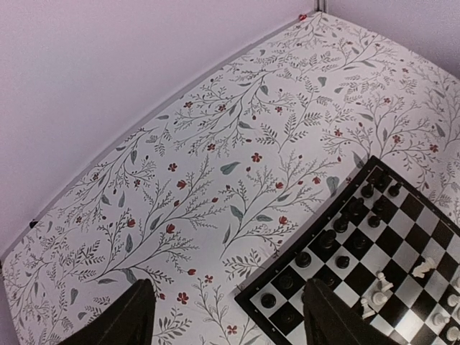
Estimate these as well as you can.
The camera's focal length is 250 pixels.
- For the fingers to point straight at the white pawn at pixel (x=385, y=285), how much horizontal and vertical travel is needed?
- Move 7.2 inches to the right and 5.2 inches down to align with the white pawn at pixel (x=385, y=285).
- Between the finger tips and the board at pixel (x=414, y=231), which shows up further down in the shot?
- In the shot, the finger tips appear further down.
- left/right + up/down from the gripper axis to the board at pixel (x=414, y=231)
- The in-plane displacement from the gripper axis to the board at pixel (x=414, y=231) amounts to 9.7 inches to the right and 3.8 inches down.
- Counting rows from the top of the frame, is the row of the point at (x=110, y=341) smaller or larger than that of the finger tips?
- The row number is larger for the point at (x=110, y=341).
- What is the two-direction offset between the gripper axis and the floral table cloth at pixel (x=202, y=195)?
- The in-plane displacement from the gripper axis to the floral table cloth at pixel (x=202, y=195) amounts to 1.6 inches to the left and 4.3 inches down.
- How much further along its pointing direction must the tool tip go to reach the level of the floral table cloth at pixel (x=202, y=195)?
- 10.0 inches from the fingertips.
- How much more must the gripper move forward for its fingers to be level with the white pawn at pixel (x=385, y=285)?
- The white pawn at pixel (x=385, y=285) is 3.2 inches ahead.
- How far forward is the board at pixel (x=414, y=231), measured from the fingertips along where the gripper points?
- Approximately 5.1 inches.
